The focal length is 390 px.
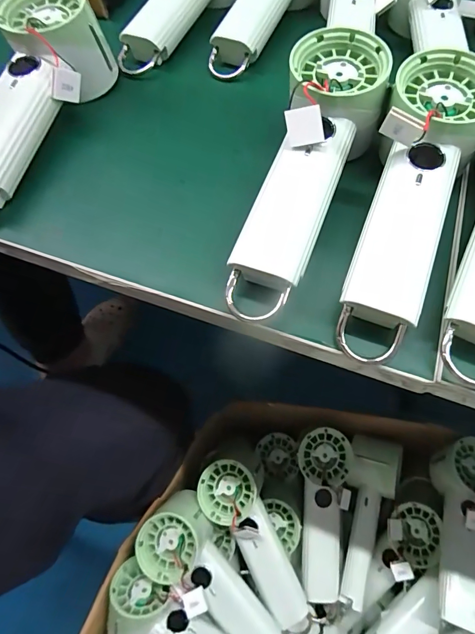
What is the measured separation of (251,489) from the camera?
1.463 feet

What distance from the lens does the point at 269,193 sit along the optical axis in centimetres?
22.1

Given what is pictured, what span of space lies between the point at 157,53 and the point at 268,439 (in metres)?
0.474

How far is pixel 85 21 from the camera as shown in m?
0.274

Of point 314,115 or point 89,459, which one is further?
point 89,459

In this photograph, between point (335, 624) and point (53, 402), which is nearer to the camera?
point (53, 402)

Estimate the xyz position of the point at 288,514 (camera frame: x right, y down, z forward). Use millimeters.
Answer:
(67, 226, 482)

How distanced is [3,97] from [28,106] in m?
0.014

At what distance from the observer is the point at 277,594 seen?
1.447 ft

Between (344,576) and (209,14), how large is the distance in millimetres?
621

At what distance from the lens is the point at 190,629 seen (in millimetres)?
417

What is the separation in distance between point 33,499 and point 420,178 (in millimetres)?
375

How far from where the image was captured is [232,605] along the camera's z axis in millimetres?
419

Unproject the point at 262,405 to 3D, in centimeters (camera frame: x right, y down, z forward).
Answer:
(3.7, 10.6, 50.6)

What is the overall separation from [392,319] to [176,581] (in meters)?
0.371

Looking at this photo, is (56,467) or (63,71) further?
(56,467)

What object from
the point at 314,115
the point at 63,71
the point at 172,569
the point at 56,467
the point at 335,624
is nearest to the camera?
the point at 314,115

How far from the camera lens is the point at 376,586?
47.6 cm

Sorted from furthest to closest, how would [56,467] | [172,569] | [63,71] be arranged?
[172,569] > [56,467] > [63,71]

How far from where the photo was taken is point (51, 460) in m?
0.365

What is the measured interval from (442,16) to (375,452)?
0.465m

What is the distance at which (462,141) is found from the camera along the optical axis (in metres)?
0.202

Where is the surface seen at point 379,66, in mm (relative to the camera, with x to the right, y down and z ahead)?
(92, -162, 221)
